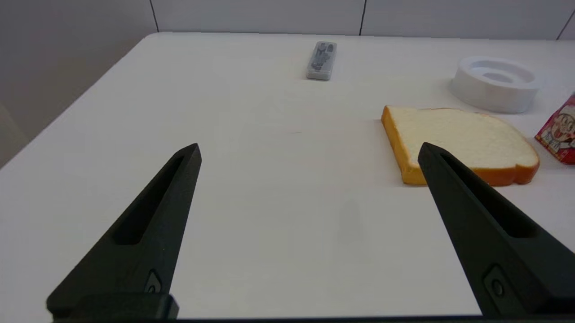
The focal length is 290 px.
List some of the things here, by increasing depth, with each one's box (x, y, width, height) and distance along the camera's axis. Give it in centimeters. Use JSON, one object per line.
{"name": "bread slice", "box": [381, 106, 159, 80], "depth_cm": 27.5}
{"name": "white round container", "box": [451, 56, 91, 57], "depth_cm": 34.8}
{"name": "gray eraser", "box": [306, 41, 31, 39], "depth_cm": 42.9}

